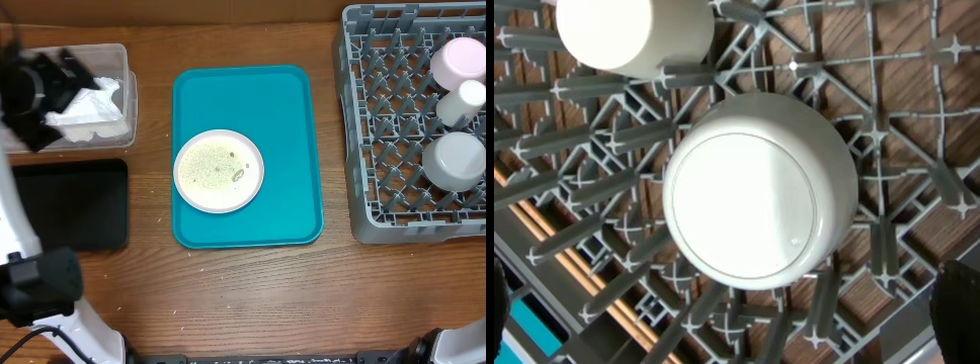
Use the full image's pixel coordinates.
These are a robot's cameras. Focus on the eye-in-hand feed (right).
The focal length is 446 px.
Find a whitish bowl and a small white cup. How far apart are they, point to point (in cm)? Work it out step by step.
Whitish bowl: pixel (756, 197), depth ≈ 23.6 cm
Small white cup: pixel (632, 12), depth ≈ 22.7 cm
Gap across the image ≈ 11.5 cm
Depth gap = 23.6 − 22.7 = 0.9 cm
Total distance = √(gap across the image² + depth gap²) = √(11.5² + 0.9²) = 11.5 cm
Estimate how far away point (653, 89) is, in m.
0.329
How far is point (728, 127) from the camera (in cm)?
23.8
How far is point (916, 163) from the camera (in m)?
0.290
